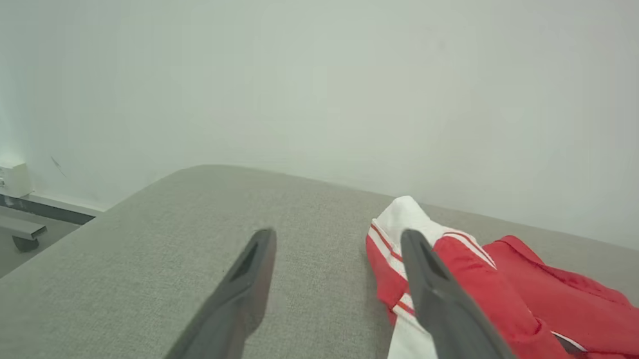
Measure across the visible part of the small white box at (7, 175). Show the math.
Real size ~ 10.6 cm
Edges: (3, 157), (13, 196)
Size in the image = sqrt((13 - 3)**2 + (196 - 157)**2) = 40 px
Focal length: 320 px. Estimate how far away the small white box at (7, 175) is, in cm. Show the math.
Distance from the camera = focal length * real size / size in the image = 320 * 10.6 / 40 = 84.8 cm
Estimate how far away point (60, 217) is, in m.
0.844
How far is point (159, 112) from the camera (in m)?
0.681
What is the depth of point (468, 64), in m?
0.566
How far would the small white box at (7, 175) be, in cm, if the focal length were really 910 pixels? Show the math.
Distance from the camera = focal length * real size / size in the image = 910 * 10.6 / 40 = 241.2 cm
